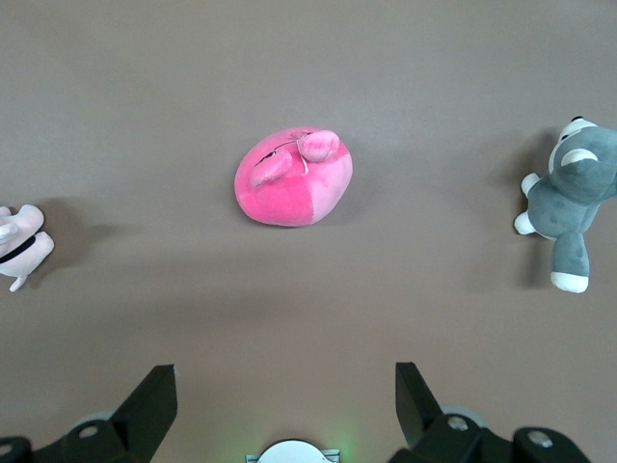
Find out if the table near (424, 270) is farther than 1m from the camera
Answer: no
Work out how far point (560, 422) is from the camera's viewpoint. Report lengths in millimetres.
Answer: 755mm
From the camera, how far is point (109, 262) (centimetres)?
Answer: 67.0cm
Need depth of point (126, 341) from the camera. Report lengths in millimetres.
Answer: 692mm
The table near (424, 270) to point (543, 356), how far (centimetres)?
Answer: 30.5cm
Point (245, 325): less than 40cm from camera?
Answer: no
